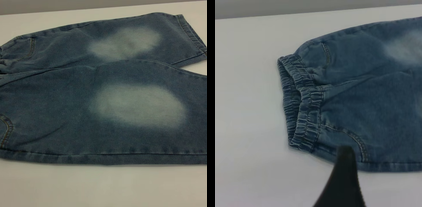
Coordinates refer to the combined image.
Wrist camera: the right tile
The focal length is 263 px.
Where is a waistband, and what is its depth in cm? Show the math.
Pixel: (301, 108)
Endpoints: (283, 105), (321, 100)
Apparent size = sqrt((321 - 283)**2 + (105 - 100)**2) = 38 px
Real size ~ 7.6 cm
Depth = focal length * real size / apparent size = 263 * 7.6 / 38 = 52.6 cm
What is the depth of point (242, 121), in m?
0.493
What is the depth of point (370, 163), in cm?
45.2
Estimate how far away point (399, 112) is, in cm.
50.9
